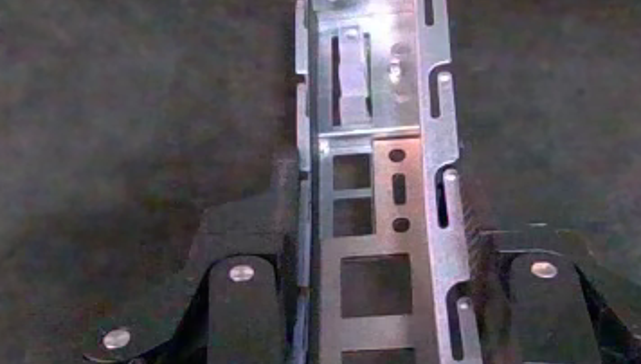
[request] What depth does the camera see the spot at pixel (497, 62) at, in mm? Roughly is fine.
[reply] Around 248 millimeters.
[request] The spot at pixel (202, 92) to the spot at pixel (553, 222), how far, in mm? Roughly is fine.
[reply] roughly 110 millimeters
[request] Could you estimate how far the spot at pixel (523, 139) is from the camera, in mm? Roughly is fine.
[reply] It's roughly 240 millimeters from the lens.
